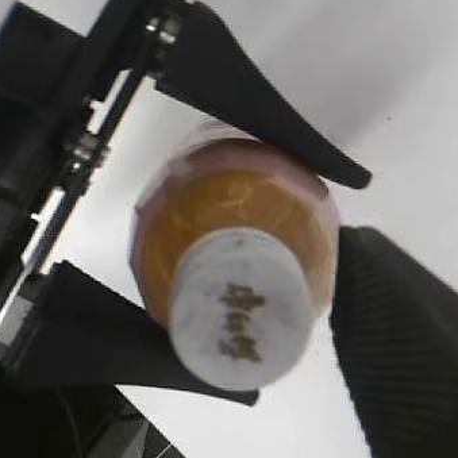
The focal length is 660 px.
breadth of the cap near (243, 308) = 2.9 cm.
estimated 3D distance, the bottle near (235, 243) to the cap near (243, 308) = 1.4 cm.
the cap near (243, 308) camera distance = 13.4 cm.
